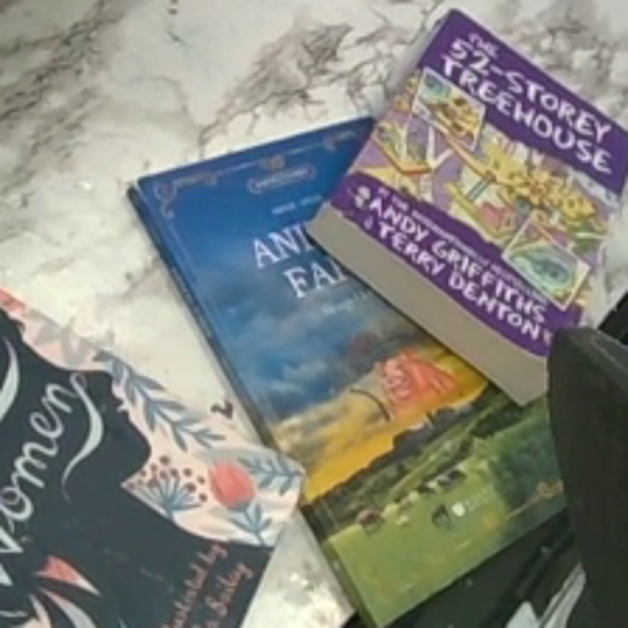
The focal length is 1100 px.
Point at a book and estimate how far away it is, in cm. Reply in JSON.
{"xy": [433, 472], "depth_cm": 46.6}
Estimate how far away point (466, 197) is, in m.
0.528
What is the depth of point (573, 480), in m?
0.138
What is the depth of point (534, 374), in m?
0.489
